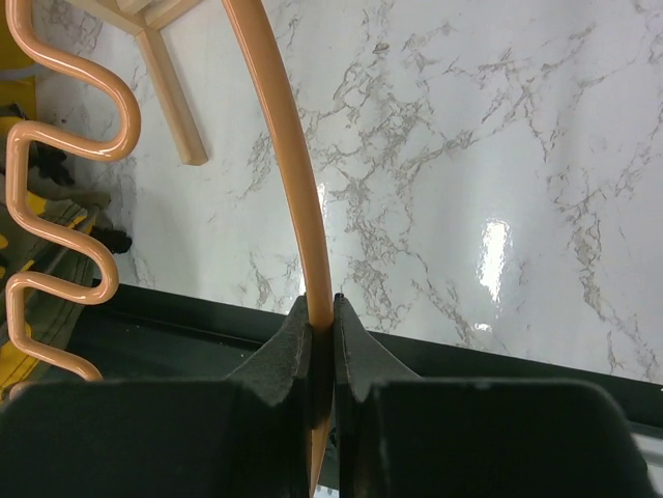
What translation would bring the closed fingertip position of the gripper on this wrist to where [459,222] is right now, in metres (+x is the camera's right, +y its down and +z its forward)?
(0.102, -0.042, 0.164)

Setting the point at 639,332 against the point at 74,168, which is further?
the point at 74,168

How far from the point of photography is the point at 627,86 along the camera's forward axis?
270mm

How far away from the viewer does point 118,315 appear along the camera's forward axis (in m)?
0.43

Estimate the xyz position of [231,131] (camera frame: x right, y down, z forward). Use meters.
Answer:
(-0.089, -0.107, 0.365)

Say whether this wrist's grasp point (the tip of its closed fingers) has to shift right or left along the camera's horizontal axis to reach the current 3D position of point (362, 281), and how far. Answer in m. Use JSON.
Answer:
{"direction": "right", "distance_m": 0.029}

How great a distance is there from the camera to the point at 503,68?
29.2 cm

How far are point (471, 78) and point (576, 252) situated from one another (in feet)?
0.49

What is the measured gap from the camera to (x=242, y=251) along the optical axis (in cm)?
37.4

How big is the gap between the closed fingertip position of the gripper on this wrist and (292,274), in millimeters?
214

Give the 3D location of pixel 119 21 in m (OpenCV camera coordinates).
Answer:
(-0.176, -0.191, 0.335)

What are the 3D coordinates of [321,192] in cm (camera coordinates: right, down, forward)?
(-0.7, -4.9, 34.5)

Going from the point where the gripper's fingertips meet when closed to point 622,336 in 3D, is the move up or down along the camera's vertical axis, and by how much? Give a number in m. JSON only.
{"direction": "down", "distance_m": 0.041}

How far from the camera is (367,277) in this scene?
0.34 metres

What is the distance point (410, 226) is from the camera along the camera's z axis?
0.32 m

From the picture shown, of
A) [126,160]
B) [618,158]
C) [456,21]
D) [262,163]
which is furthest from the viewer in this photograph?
[126,160]

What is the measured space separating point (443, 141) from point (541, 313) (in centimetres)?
14.9

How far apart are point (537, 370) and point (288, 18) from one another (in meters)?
0.35

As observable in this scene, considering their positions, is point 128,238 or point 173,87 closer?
point 173,87

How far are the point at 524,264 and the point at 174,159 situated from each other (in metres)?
0.32

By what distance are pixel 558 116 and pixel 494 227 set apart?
89 mm

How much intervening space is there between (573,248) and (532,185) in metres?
0.05

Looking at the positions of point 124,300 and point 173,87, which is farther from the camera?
point 124,300

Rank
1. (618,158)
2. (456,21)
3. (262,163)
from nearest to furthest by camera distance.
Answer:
1. (618,158)
2. (456,21)
3. (262,163)

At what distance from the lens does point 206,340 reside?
0.40 m

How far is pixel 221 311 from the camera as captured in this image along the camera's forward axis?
0.39 m

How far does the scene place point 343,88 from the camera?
0.33 m
